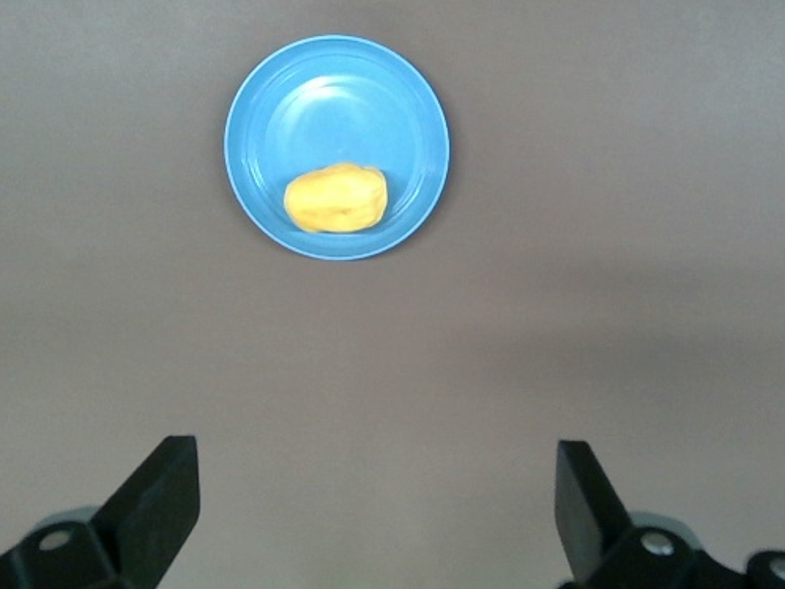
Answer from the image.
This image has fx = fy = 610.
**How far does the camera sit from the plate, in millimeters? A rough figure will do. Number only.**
549

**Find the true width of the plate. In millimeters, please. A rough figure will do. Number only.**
199

